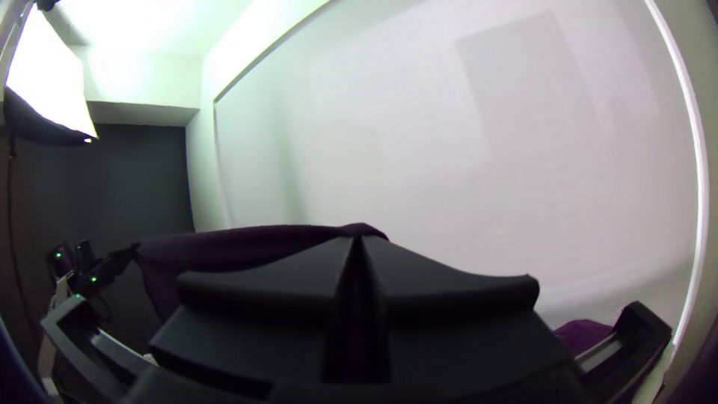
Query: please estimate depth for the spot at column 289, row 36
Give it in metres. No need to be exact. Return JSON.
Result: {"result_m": 0.91}
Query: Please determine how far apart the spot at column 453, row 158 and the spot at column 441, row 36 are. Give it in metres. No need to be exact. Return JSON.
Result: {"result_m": 0.33}
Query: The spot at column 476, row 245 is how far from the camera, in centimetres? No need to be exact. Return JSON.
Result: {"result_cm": 58}
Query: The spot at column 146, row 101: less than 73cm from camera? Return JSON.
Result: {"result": false}
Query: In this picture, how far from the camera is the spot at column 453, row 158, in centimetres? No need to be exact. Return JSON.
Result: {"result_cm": 61}
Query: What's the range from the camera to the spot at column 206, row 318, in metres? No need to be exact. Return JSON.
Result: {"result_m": 0.04}
